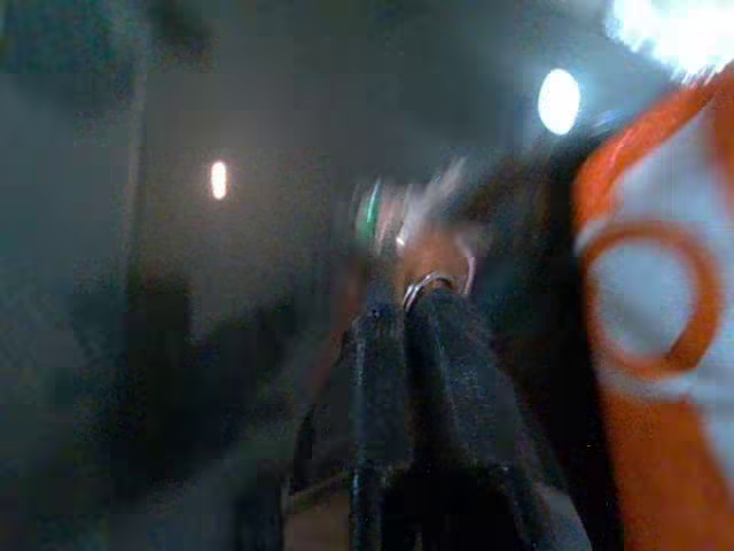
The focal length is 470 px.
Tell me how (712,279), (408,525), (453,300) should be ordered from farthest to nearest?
1. (712,279)
2. (453,300)
3. (408,525)

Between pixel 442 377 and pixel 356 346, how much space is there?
1.5 centimetres

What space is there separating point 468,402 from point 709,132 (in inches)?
5.92

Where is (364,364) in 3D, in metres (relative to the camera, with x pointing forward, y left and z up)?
(0.070, 0.000, -0.014)

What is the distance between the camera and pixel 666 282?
0.155 m

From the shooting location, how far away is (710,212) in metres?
0.147

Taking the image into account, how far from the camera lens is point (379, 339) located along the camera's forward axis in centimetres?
7.5

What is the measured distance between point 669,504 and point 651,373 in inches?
1.64

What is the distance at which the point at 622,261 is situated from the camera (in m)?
0.169

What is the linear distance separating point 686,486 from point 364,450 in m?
0.143

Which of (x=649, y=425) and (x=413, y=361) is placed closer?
(x=413, y=361)

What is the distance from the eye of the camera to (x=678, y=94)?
0.564 feet

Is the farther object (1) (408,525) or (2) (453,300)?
(2) (453,300)

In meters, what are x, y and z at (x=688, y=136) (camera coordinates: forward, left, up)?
(0.160, -0.112, 0.047)

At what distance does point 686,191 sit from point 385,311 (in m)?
0.130

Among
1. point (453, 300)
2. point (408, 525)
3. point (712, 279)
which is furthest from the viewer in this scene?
point (712, 279)

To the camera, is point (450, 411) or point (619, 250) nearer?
point (450, 411)

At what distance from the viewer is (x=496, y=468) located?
0.185ft

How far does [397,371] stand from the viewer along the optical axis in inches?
2.73

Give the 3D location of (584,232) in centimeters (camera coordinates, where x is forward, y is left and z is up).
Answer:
(18.4, -8.6, 1.5)

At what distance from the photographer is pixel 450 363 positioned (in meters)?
0.069

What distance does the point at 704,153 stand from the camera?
15.3 cm
